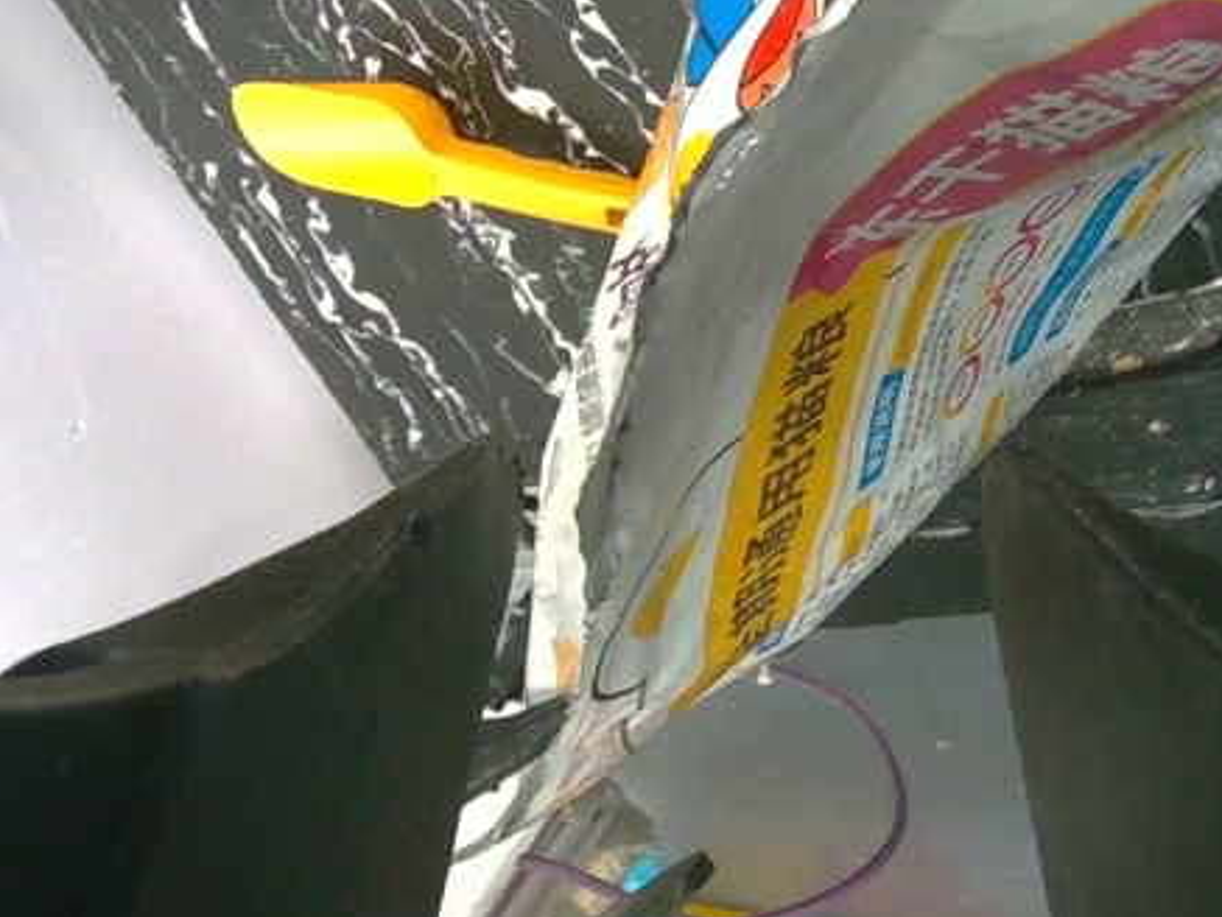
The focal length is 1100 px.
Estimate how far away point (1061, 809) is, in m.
0.111
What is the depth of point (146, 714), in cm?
5.9
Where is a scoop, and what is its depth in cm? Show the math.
Pixel: (395, 152)
Endpoints: (423, 206), (442, 107)
Size in pixels = √((442 - 423)² + (206 - 107)²) = 101 px
Actual size ≈ 4.9 cm
Distance from the camera = focal length · actual size / size in pixels = 1100 · 4.9 / 101 = 53.4 cm
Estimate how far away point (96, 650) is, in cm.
7.7
